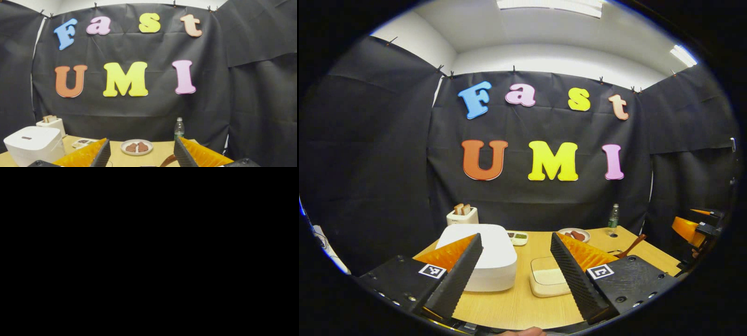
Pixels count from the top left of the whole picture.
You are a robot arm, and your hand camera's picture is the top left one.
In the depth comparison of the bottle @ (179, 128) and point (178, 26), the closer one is the bottle @ (179, 128).
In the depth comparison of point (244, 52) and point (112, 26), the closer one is point (244, 52).
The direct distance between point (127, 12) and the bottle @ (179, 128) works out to 120 cm.
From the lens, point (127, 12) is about 107 cm away.
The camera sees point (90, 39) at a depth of 101 cm.
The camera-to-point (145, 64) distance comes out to 103 cm.
